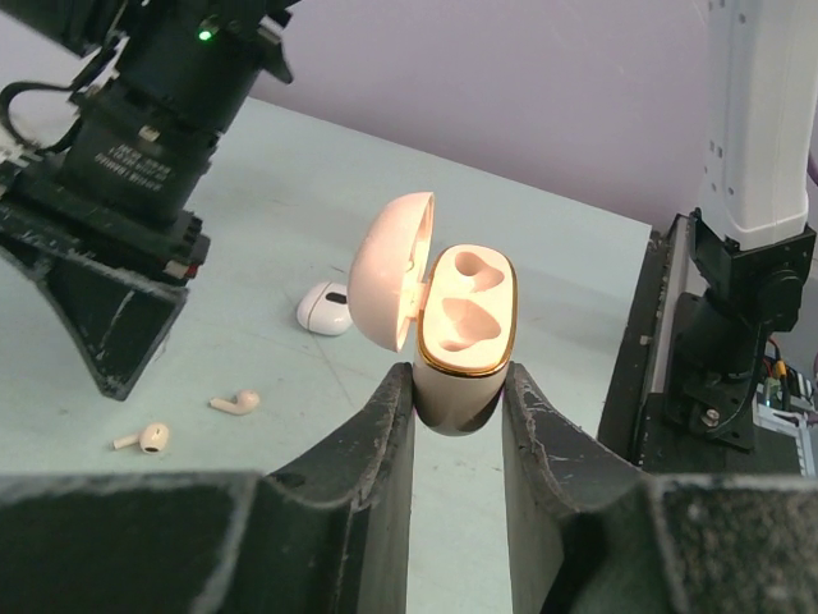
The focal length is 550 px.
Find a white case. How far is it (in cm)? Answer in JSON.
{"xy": [459, 303], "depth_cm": 13.1}
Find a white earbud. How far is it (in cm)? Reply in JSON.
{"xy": [240, 408], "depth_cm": 36.5}
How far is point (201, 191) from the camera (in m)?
0.589
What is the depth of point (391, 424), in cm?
9.9
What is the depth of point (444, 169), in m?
0.745
